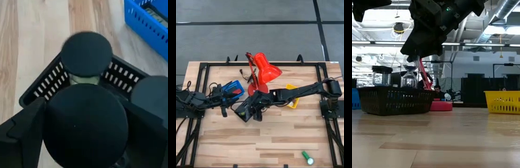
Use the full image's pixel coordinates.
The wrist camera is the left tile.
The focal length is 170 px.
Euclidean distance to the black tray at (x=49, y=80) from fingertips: 10.7cm
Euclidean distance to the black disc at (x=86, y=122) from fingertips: 2.6cm
